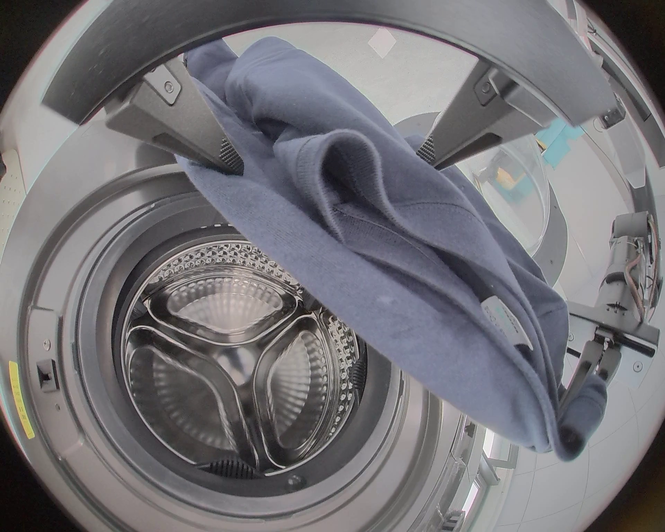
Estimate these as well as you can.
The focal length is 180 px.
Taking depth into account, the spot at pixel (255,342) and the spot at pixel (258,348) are 15 mm apart.
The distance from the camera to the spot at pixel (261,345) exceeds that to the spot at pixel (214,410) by 130 mm.
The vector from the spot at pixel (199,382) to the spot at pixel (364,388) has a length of 314 mm.
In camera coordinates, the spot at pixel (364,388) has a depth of 187 mm.
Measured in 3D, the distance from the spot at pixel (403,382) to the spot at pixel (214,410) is 344 mm.
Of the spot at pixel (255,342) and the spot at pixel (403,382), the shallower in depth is the spot at pixel (403,382).
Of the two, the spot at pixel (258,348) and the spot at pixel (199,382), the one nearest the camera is the spot at pixel (199,382).
